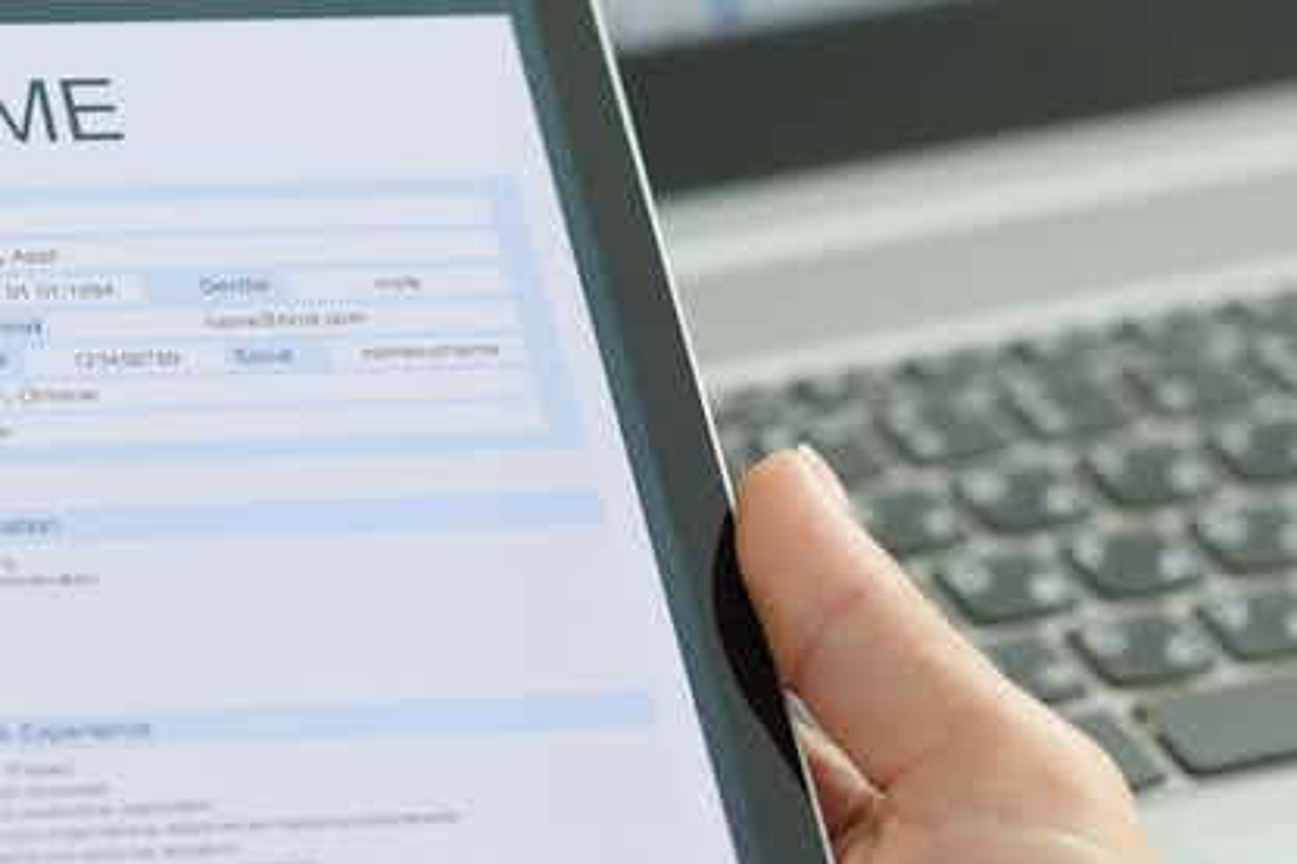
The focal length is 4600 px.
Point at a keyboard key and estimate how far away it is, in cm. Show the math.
Position in the image: (1145, 650)
Opposite edges: (1077, 647), (1214, 653)
Size in the image = √((1214 − 1077)² + (653 − 647)²) = 137 px
Physical size ≈ 1.5 cm
Distance from the camera = focal length × physical size / size in the image = 4600 × 1.5 / 137 = 50.4 cm
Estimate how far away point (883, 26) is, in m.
0.588
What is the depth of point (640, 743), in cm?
41.1
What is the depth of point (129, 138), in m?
0.424
